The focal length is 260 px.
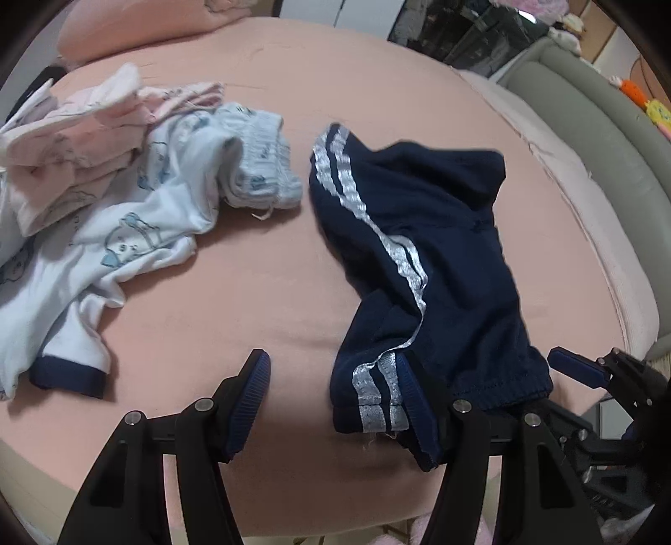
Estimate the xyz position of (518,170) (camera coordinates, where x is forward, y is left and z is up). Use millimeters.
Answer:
(395, -385, 243)

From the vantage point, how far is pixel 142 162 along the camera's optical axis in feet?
0.425

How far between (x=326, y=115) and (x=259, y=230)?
0.197 meters

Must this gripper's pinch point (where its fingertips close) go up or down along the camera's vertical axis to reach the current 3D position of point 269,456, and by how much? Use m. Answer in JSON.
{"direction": "down", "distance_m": 0.056}

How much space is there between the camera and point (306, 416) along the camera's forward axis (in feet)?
0.426

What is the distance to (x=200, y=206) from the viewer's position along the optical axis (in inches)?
5.59

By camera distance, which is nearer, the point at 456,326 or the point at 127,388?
the point at 127,388

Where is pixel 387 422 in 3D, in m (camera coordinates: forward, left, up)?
(0.114, -0.027, -0.067)

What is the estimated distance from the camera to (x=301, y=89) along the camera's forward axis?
0.288 m

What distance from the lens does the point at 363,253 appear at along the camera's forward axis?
6.17 inches

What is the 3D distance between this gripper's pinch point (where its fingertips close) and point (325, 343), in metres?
0.021

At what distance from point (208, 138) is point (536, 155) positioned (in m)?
0.840

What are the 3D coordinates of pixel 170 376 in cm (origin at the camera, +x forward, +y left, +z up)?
(11.7, 9.0, -4.9)

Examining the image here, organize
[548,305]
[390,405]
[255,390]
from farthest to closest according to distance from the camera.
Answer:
[548,305]
[390,405]
[255,390]

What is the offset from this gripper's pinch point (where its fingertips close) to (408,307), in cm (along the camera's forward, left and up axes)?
(1.2, -4.3, 2.3)

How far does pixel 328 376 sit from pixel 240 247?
0.098 m

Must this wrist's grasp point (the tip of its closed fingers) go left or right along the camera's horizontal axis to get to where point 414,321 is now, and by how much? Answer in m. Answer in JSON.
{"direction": "right", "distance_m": 0.046}

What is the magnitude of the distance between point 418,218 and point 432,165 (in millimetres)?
63

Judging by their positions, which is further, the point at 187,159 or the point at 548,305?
the point at 548,305

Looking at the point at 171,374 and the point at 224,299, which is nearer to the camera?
the point at 171,374

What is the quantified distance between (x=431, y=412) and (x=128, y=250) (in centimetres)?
16.8

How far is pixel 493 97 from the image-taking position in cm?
66.2

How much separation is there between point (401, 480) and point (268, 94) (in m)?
0.418

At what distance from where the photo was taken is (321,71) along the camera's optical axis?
0.342 meters

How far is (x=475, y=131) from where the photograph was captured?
410mm

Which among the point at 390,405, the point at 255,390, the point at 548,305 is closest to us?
the point at 255,390

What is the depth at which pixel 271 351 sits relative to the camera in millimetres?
140
